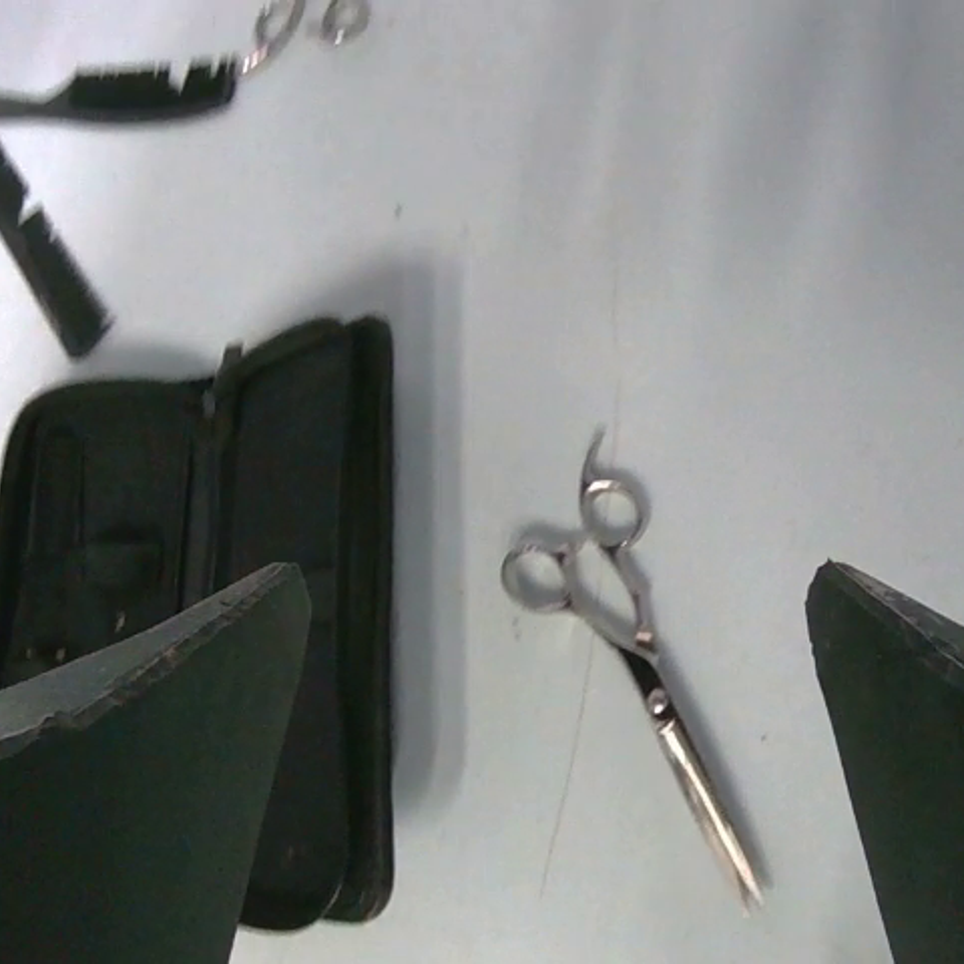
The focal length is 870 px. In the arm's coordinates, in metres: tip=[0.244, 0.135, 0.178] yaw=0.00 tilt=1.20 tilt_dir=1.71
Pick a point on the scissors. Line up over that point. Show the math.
Scissors: at (549, 593)
Spot straight below the gripper: (714, 663)
Error right in the image: about -0.059 m
Error up in the image: about 0.028 m
Image right, in the arm's axes = (cos(yaw), sin(yaw)) = (cos(0.00), sin(0.00)) = (1.000, 0.000)
Image up, in the arm's axes = (-sin(yaw), cos(yaw)) = (0.000, 1.000)
Move = error right * image right + error up * image up = -0.059 * (1.000, 0.000) + 0.028 * (0.000, 1.000) = (-0.059, 0.028) m
New position = tip + move = (0.244, 0.135) + (-0.059, 0.028) = (0.185, 0.163) m
Length of the move = sqrt((-0.059)^2 + 0.028^2) = 0.065 m
Lined up before the move (within 0.02 m)? 0.065 >= 0.02, so no
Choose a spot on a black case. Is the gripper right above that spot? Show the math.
Black case: at (181, 483)
Spot straight below the gripper: (714, 663)
Error right in the image: about -0.222 m
Error up in the image: about 0.082 m
Image right, in the arm's axes = (cos(yaw), sin(yaw)) = (cos(0.00), sin(0.00)) = (1.000, 0.000)
Image up, in the arm's axes = (-sin(yaw), cos(yaw)) = (0.000, 1.000)
Move = error right * image right + error up * image up = -0.222 * (1.000, 0.000) + 0.082 * (0.000, 1.000) = (-0.222, 0.082) m
New position = tip + move = (0.244, 0.135) + (-0.222, 0.082) = (0.022, 0.217) m
Length of the move = sqrt((-0.222)^2 + 0.082^2) = 0.237 m
Lined up (within 0.02 m)? 0.237 >= 0.02, so no
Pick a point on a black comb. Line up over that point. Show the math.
Black comb: at (75, 312)
Spot straight below the gripper: (714, 663)
Error right in the image: about -0.306 m
Error up in the image: about 0.180 m
Image right, in the arm's axes = (cos(yaw), sin(yaw)) = (cos(0.00), sin(0.00)) = (1.000, 0.000)
Image up, in the arm's axes = (-sin(yaw), cos(yaw)) = (0.000, 1.000)
Move = error right * image right + error up * image up = -0.306 * (1.000, 0.000) + 0.180 * (0.000, 1.000) = (-0.306, 0.180) m
New position = tip + move = (0.244, 0.135) + (-0.306, 0.180) = (-0.062, 0.315) m
Length of the move = sqrt((-0.306)^2 + 0.180^2) = 0.355 m
Lined up before the move (within 0.02 m)? 0.355 >= 0.02, so no
